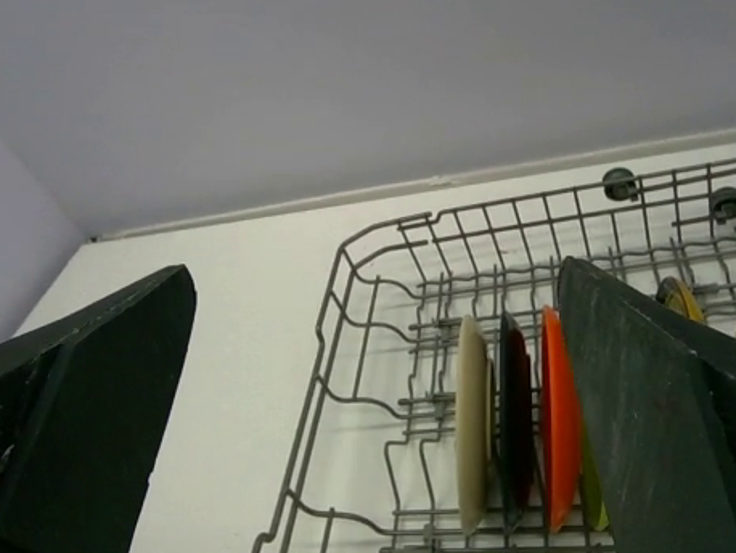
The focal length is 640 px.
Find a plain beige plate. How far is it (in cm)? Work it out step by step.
Pixel: (474, 367)
Edges: (473, 319), (473, 531)
Size in the image = 531 - 319 = 212 px
True size: about 13.5 cm
Depth = focal length * true size / size in the image = 640 * 13.5 / 212 = 40.8 cm
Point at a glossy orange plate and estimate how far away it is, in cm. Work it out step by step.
Pixel: (560, 404)
Edges: (555, 310), (565, 520)
Size in the image = sqrt((565 - 555)^2 + (520 - 310)^2) = 210 px
True size: about 12.7 cm
Depth = focal length * true size / size in the image = 640 * 12.7 / 210 = 38.7 cm
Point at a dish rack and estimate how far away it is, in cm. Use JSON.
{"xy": [367, 505], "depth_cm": 51.5}
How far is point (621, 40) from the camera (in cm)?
68.0
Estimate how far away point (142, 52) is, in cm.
79.8
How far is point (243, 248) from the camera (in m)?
0.855
